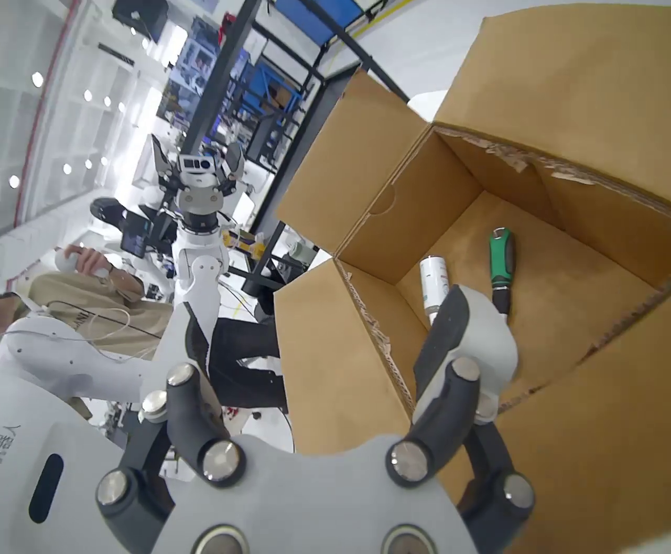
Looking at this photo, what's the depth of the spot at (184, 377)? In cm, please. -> The depth of the spot at (184, 377) is 7.6 cm.
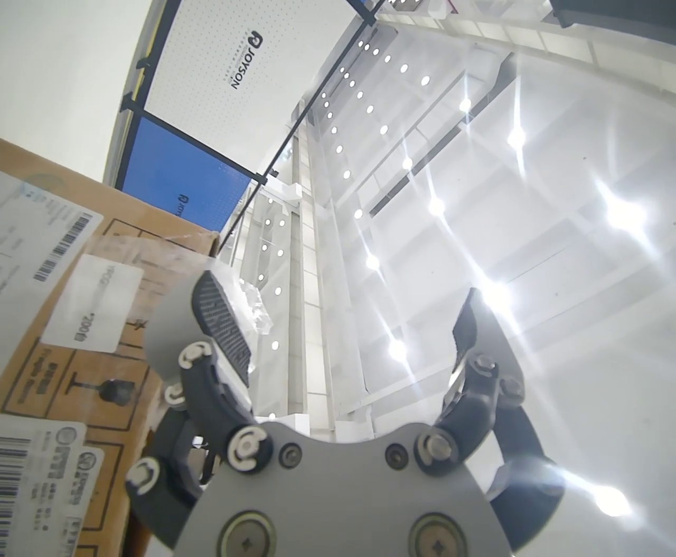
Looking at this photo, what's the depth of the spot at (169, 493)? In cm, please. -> The depth of the spot at (169, 493) is 6.2 cm.
